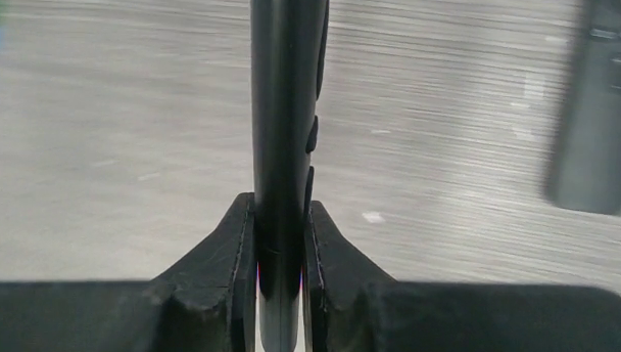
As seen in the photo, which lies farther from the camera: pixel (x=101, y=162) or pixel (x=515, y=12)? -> Pixel (x=101, y=162).
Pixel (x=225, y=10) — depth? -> 10.2 inches.
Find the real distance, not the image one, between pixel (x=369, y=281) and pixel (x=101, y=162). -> 10.0 inches.
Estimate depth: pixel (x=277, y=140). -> 3.8 inches.
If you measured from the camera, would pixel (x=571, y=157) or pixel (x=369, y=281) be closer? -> Pixel (x=369, y=281).
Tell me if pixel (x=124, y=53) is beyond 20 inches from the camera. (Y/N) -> N.
